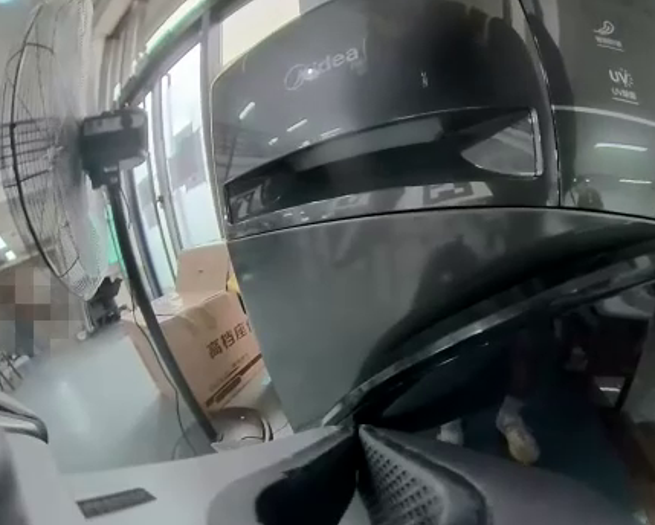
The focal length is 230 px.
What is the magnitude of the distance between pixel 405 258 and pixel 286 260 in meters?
0.08

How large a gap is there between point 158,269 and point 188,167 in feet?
4.49

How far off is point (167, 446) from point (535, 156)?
4.356ft

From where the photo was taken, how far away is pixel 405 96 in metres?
0.10

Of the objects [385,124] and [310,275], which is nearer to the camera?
[385,124]

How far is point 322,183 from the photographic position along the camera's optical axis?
129 millimetres

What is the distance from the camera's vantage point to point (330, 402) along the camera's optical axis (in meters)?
0.18

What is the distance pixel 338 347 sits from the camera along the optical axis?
0.15 m

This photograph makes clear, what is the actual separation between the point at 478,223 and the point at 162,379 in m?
1.39

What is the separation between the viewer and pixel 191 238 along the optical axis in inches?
79.23

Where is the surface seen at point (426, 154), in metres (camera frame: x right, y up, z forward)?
(0.043, 0.050, 0.097)

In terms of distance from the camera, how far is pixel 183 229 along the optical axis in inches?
80.04

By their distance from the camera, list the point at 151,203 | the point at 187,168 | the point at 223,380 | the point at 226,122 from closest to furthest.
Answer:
the point at 226,122 → the point at 223,380 → the point at 187,168 → the point at 151,203

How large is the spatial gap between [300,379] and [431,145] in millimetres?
196

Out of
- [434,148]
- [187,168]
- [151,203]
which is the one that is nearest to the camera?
[434,148]

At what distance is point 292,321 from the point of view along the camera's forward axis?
16.9 centimetres

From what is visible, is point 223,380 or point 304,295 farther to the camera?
point 223,380

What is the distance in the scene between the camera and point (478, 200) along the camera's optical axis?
0.09 metres

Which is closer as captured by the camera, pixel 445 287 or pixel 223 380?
pixel 445 287

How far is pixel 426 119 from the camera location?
0.09 metres

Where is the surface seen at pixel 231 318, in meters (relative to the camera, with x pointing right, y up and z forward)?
(-0.491, -0.267, 1.113)

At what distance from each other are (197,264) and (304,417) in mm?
1217

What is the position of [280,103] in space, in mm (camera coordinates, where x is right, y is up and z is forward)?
(-30, 98, 133)
